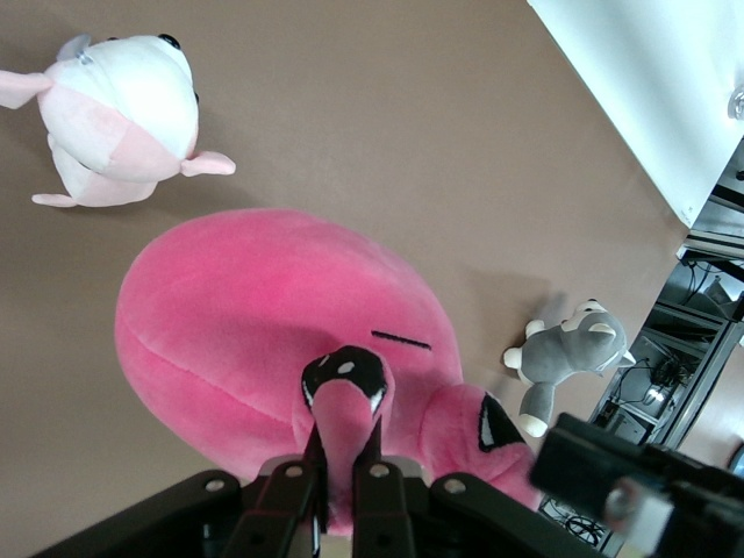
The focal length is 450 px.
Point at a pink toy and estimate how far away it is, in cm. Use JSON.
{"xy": [267, 322], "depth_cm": 18.5}
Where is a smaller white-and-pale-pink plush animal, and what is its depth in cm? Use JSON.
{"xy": [117, 98], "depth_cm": 29.9}
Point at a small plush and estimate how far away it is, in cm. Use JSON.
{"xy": [589, 342], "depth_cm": 74.8}
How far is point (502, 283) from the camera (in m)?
0.788
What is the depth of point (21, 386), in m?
0.459
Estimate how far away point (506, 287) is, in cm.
79.5
